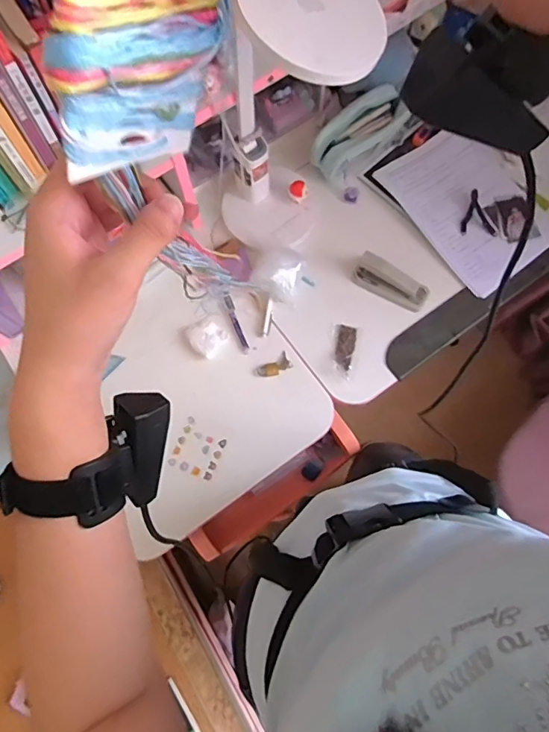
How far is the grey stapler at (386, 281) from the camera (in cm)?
85.0
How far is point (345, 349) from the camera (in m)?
0.83
